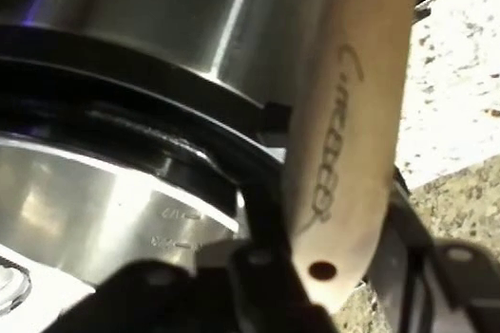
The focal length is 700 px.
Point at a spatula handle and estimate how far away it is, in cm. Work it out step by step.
Location: (362, 67)
Edges: (313, 56), (405, 69)
Size in the image = sqrt((405 - 313)^2 + (69 - 56)^2) = 93 px
Actual size ≈ 2.0 cm
Depth = focal length * actual size / size in the image = 700 * 2.0 / 93 = 15.1 cm
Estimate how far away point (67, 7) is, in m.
0.259
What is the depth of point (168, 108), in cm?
24.8
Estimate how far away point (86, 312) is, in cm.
11.0
